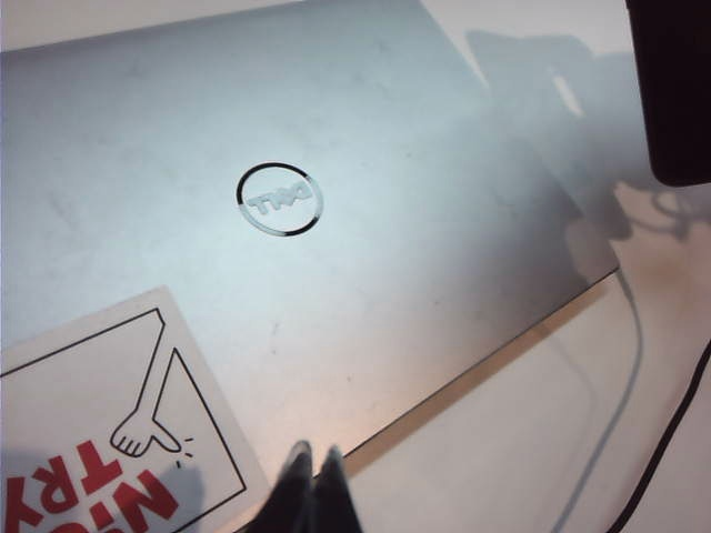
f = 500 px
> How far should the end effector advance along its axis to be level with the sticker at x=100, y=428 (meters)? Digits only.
0.062
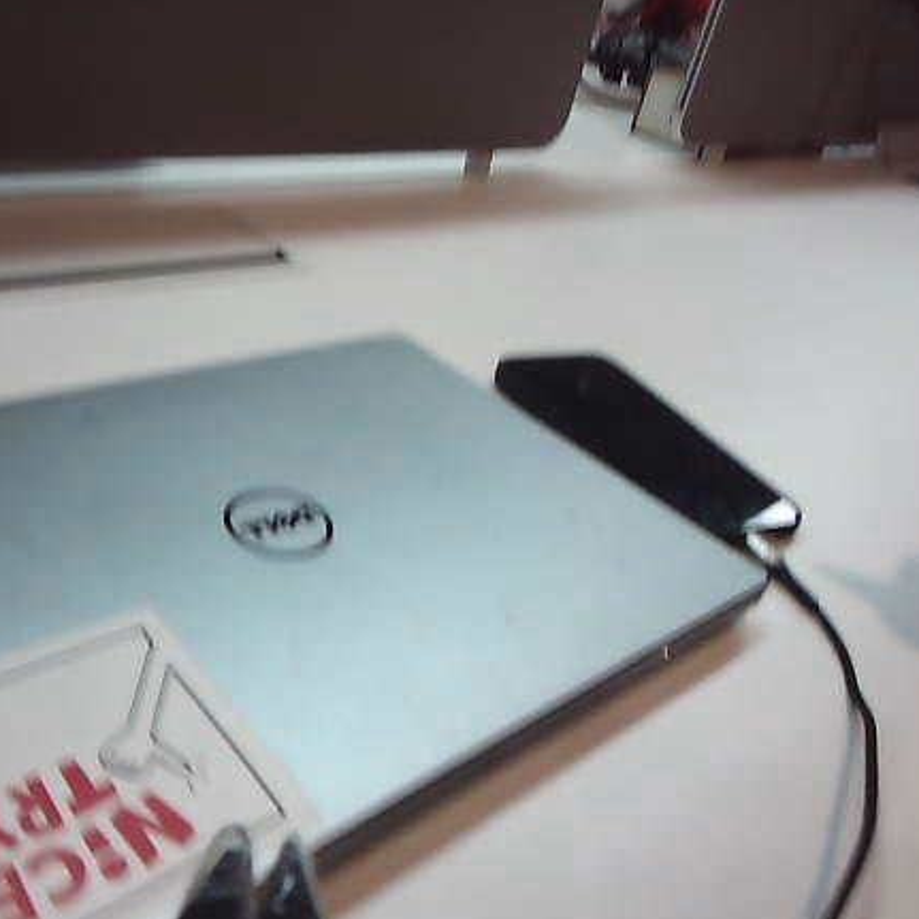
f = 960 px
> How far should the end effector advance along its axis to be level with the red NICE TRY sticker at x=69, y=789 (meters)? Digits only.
0.112
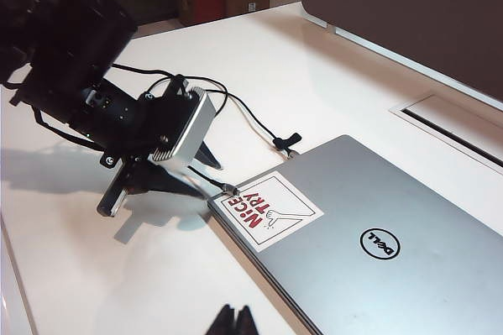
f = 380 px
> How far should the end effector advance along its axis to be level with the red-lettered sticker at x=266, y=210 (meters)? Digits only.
0.280
